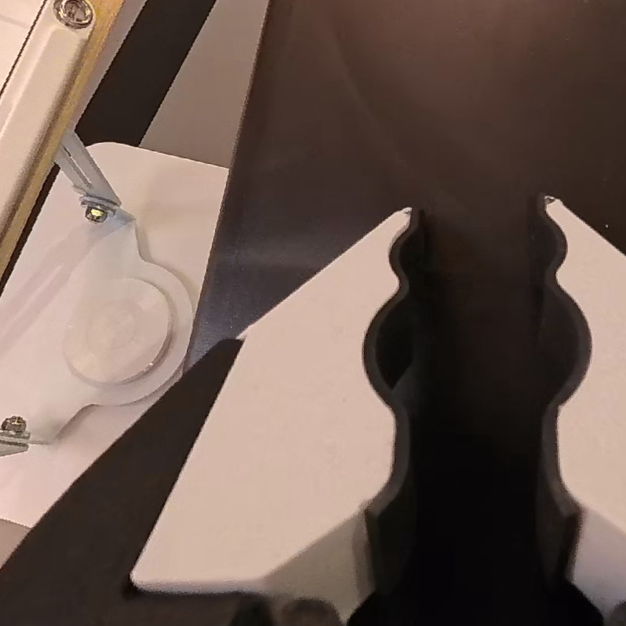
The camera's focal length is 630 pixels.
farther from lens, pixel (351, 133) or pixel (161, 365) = Pixel (161, 365)
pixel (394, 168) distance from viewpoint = 15.7cm
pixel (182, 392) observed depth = 9.3cm
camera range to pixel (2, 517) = 41.3cm
